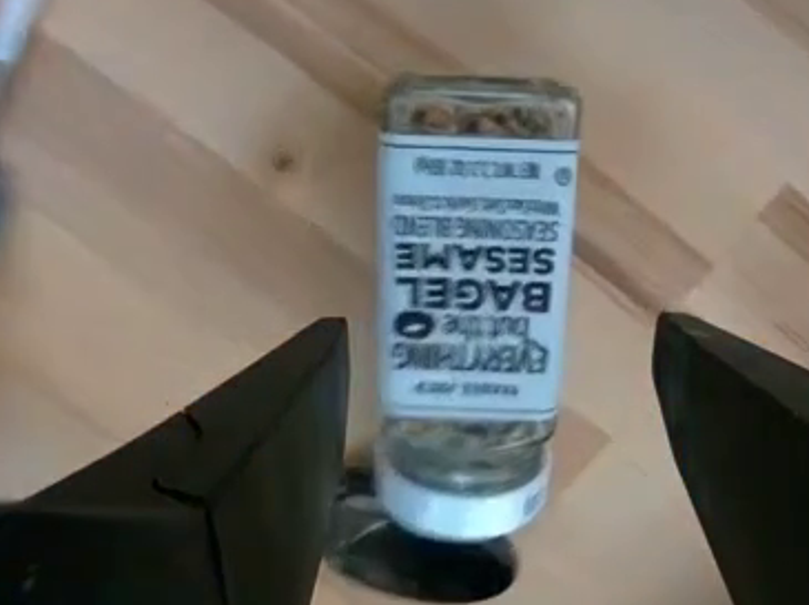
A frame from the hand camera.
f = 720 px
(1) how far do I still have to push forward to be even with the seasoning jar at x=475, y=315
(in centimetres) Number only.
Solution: 4.6
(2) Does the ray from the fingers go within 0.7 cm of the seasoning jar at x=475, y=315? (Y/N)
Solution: N
